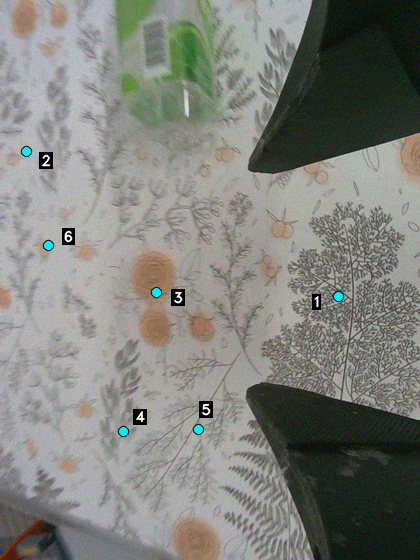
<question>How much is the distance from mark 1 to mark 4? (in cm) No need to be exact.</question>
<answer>Around 21 centimeters, point to point.</answer>
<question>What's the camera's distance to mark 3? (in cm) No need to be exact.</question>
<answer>27 centimeters, roughly.</answer>
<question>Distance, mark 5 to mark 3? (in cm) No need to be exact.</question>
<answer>Roughly 11 centimeters.</answer>
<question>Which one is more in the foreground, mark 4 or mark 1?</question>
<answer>Mark 1 is nearer.</answer>
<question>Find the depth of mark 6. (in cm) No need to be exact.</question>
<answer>Around 31 centimeters.</answer>
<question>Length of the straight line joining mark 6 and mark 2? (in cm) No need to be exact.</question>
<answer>That's roughly 9 centimeters.</answer>
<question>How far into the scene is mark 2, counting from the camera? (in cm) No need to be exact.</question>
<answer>Mark 2 sits about 31 centimeters away.</answer>
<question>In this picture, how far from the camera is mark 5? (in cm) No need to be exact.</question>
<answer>Around 27 centimeters.</answer>
